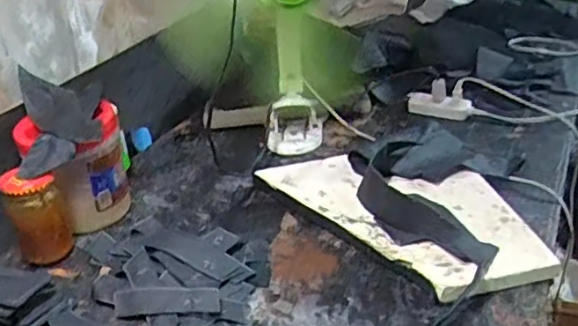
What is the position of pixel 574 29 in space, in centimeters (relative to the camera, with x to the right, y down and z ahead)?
(60.5, -28.3, 130.5)

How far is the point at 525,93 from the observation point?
100.9 cm

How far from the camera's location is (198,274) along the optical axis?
666 millimetres

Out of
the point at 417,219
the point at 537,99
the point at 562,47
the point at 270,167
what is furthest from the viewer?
the point at 562,47

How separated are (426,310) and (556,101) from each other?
55.8 centimetres

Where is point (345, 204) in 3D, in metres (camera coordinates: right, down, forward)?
(0.070, 0.052, 0.770)

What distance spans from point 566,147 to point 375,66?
328 millimetres

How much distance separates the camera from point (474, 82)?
1017mm

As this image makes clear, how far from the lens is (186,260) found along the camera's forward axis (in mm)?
679

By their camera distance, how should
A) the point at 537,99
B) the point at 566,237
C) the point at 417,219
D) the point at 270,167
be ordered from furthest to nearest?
the point at 537,99
the point at 270,167
the point at 566,237
the point at 417,219

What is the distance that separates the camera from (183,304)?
2.117 feet

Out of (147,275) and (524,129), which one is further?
(524,129)

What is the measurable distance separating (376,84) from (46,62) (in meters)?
0.523

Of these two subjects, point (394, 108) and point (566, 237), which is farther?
point (394, 108)

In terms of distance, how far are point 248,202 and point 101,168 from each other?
19.6cm

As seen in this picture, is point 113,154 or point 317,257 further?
point 113,154

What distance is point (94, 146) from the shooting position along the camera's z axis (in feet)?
2.369

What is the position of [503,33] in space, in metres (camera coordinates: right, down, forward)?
(0.434, -0.261, 1.246)

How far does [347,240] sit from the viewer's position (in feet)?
2.375

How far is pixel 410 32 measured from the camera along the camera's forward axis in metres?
1.232

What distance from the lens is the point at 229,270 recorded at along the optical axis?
2.229 feet

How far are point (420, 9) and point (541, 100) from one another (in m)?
0.400

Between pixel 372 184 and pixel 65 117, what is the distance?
38.9 cm
